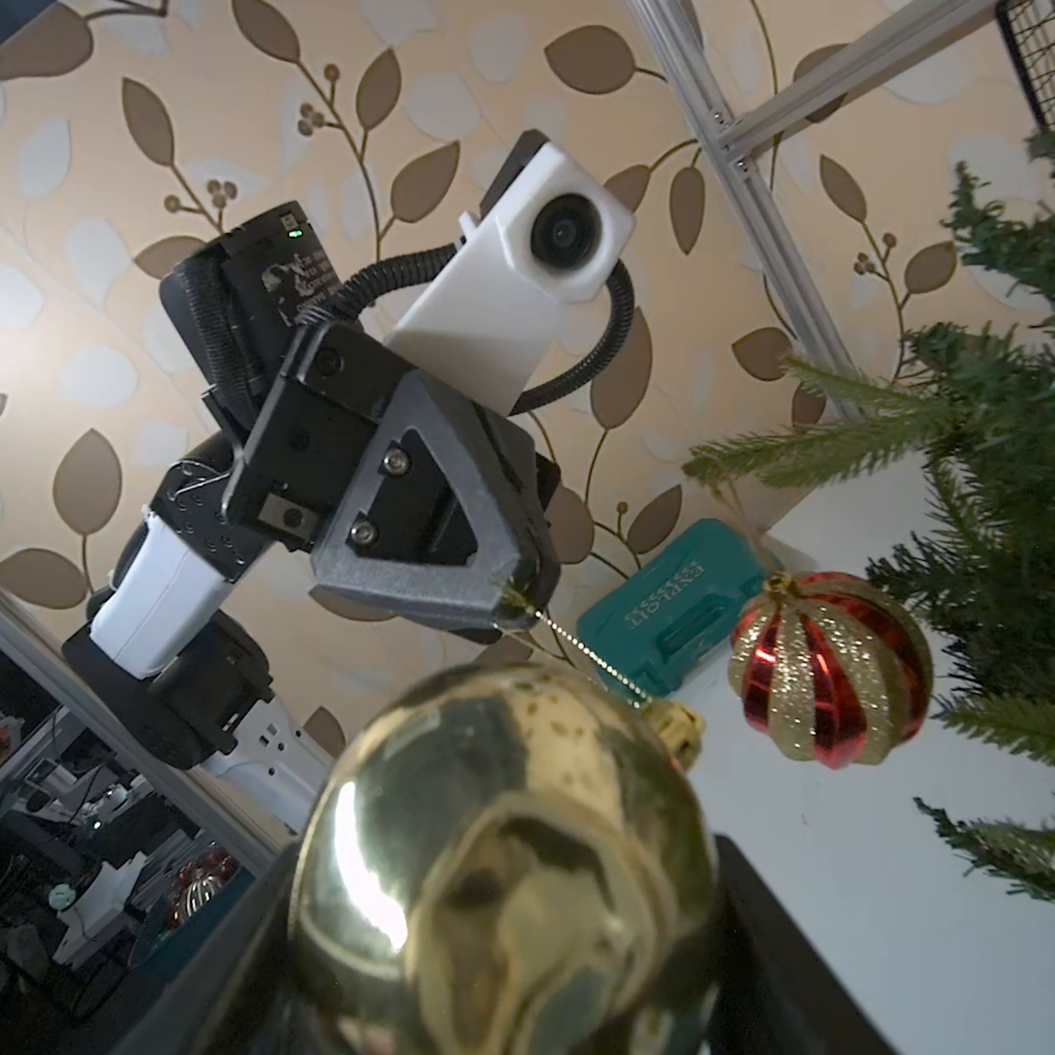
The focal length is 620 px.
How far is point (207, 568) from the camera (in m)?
0.31
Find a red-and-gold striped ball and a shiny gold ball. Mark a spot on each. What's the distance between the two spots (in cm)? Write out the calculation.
Red-and-gold striped ball: at (829, 663), depth ≈ 23.4 cm
Shiny gold ball: at (505, 912), depth ≈ 7.2 cm
Difference in the image plane ≈ 12.7 cm
Depth difference = 23.4 - 7.2 = 16.2 cm
Distance = sqrt(difference in the image plane^2 + depth difference^2) = sqrt(12.7^2 + 16.2^2) = 20.6 cm
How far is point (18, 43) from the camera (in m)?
0.62
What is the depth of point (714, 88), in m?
0.76
